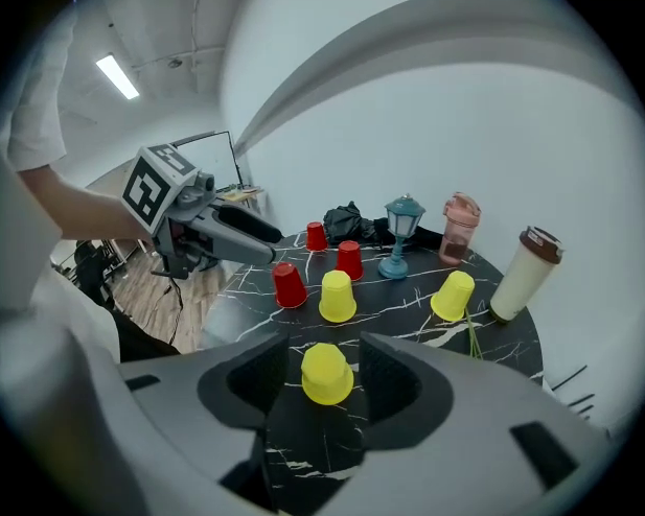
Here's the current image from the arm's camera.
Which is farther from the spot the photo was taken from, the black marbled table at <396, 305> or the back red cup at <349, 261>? The back red cup.
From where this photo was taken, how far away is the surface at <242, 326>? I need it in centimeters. 28.6cm.
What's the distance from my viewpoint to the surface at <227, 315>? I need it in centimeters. 30.9cm.
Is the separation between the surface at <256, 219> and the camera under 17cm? No.
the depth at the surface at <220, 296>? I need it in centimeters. 36.1cm.
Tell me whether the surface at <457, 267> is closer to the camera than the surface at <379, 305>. No.
